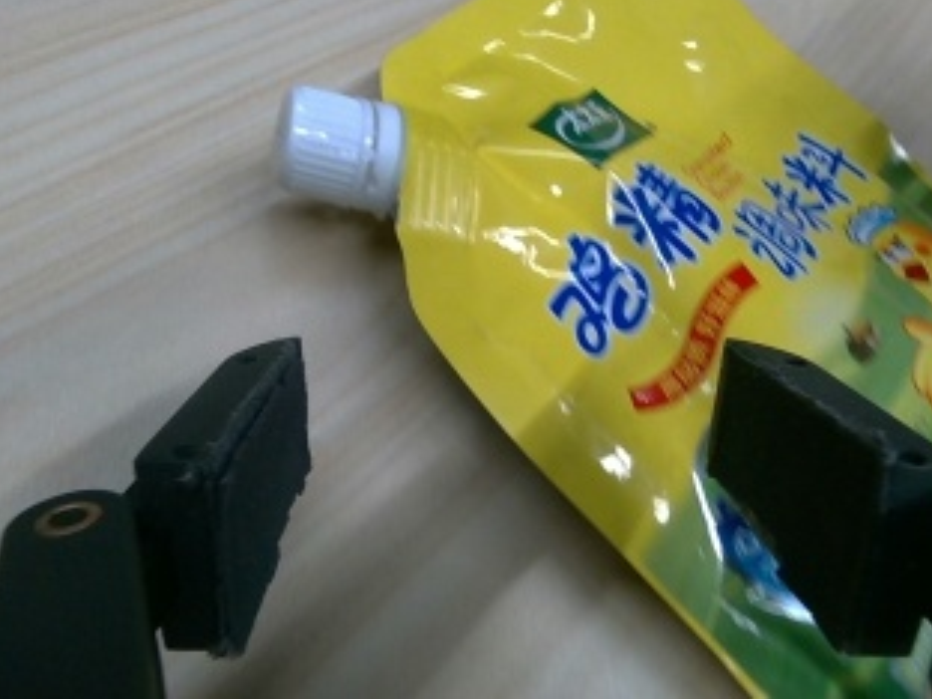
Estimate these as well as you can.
The cap seen at 342,132 is roughly twenty-four millimetres across.
